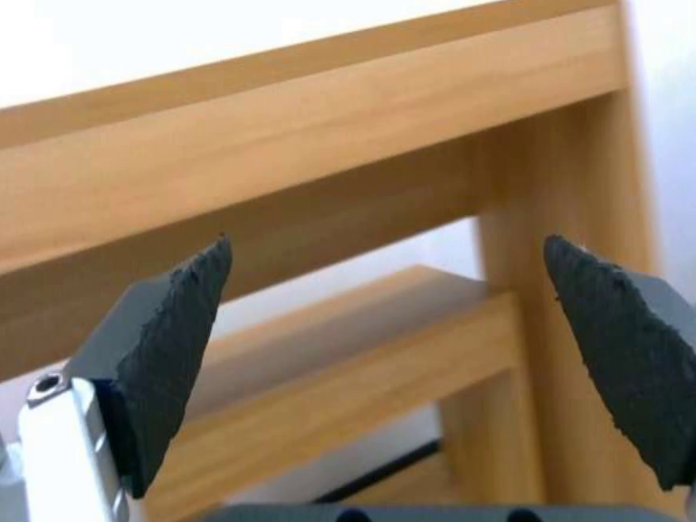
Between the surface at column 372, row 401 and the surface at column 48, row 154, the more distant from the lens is the surface at column 372, row 401.
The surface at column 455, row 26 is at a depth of 389 mm.
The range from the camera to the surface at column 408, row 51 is 382 mm.
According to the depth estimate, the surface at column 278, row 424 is 541 mm from the camera.
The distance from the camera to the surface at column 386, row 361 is 571 mm.
